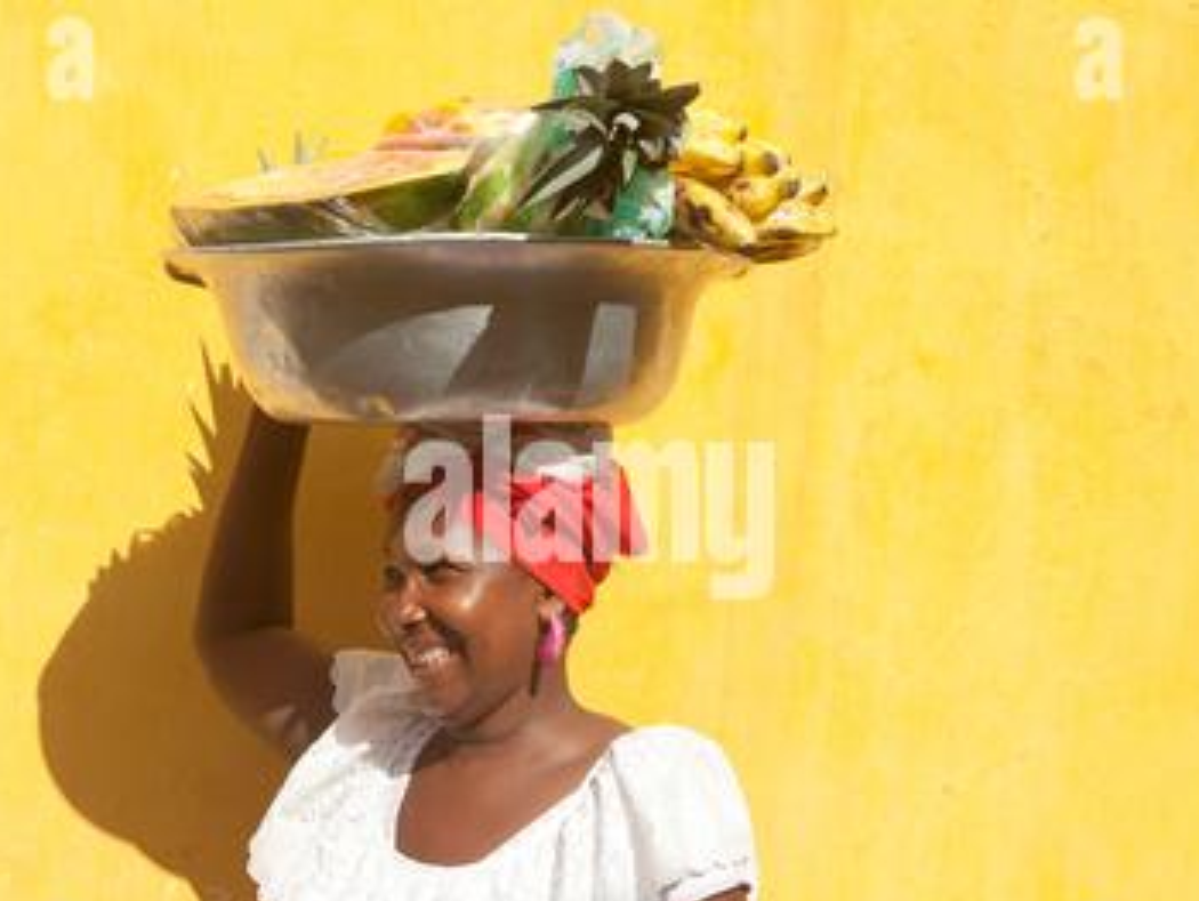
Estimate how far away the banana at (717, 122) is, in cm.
292.4
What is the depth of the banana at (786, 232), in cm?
296.7
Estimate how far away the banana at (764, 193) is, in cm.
293.0
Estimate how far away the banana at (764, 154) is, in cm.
294.3
